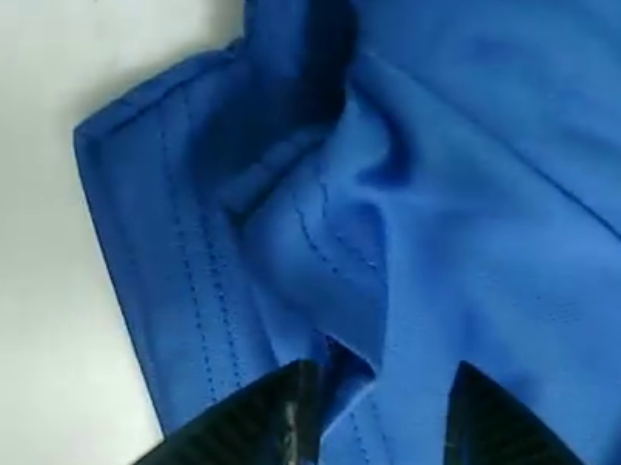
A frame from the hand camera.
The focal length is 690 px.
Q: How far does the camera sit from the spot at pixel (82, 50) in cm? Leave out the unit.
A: 14.3
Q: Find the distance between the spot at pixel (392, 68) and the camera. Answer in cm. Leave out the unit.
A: 13.8
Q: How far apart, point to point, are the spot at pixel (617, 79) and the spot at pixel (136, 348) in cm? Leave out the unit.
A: 11.9
